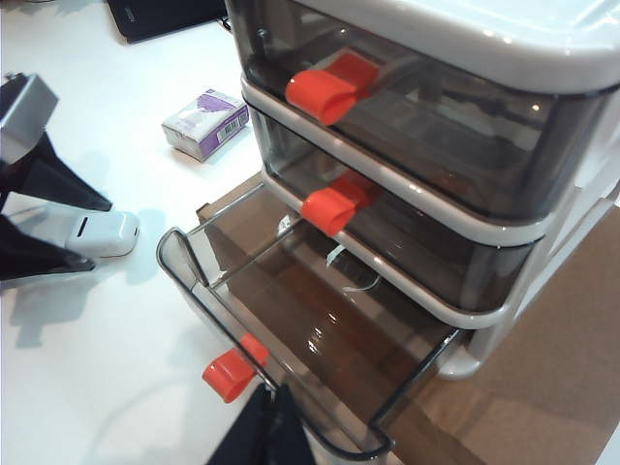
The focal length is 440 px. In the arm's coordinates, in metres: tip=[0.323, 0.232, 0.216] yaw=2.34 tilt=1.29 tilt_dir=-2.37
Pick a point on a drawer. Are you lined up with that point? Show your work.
Drawer: pixel (498, 149)
Where the gripper would land if it went straight down: below the image
Offset right in the image ≈ 0.054 m
Offset up in the image ≈ 0.051 m
Image right, in the arm's axes = (cos(yaw), sin(yaw)) = (cos(2.34), sin(2.34)) = (-0.696, 0.718)
Image up, in the arm's axes = (-sin(yaw), cos(yaw)) = (-0.718, -0.696)
Move = offset right × image right + offset up × image up = 0.054 × (-0.696, 0.718) + 0.051 × (-0.718, -0.696) = (-0.074, 0.003) m
New position = tip + move = (0.323, 0.232) + (-0.074, 0.003) = (0.249, 0.235) m
Distance to move = √((-0.074)² + 0.003²) = 0.074 m
Lined up (within 0.02 m)? 0.074 ≥ 0.02, so no
